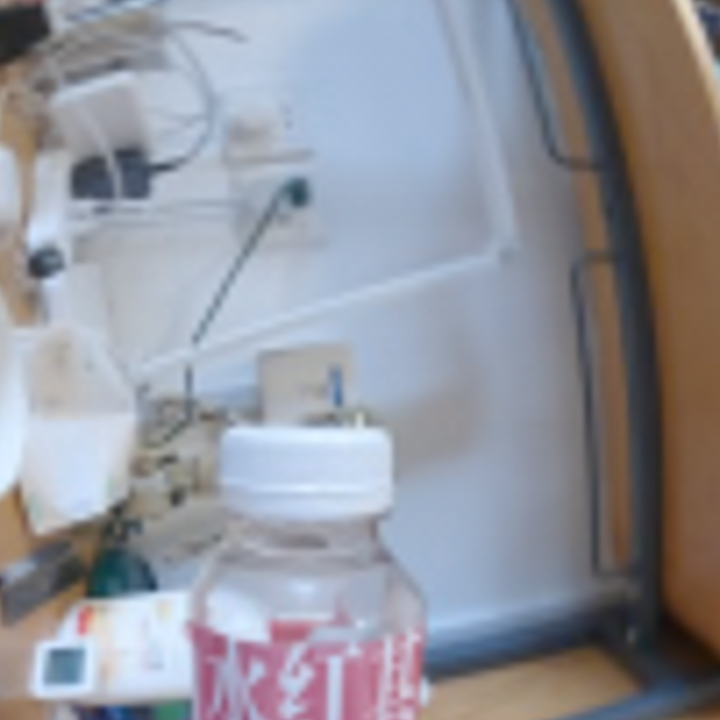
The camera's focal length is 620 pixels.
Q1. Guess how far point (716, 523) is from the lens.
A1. about 17.5 in

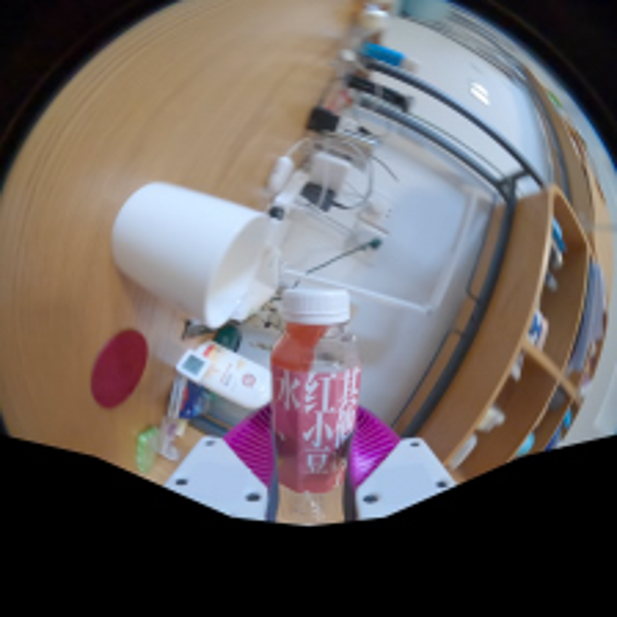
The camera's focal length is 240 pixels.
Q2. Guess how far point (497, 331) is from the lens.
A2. about 14.9 in

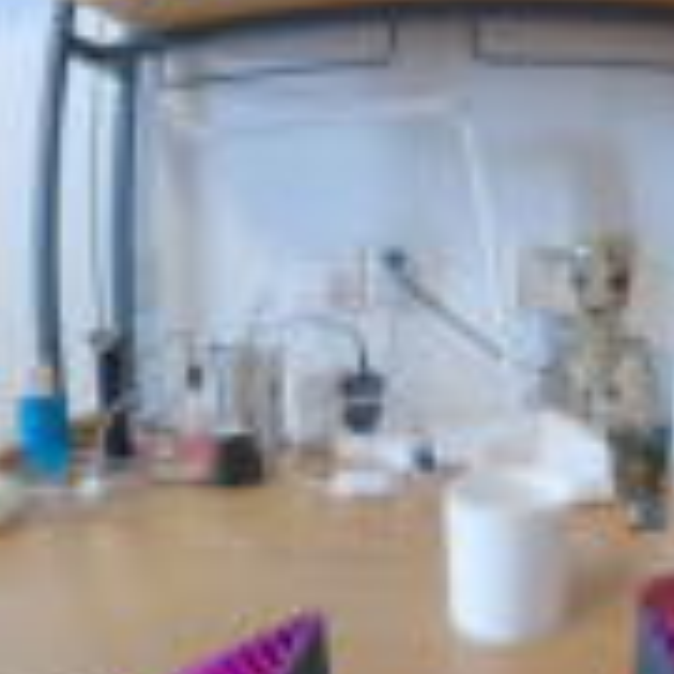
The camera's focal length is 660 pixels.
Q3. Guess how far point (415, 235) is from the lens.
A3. about 30.8 in

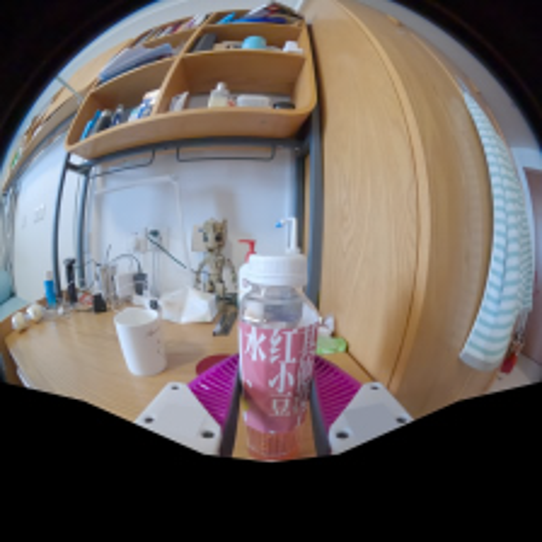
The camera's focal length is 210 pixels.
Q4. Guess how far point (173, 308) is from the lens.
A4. about 18.2 in

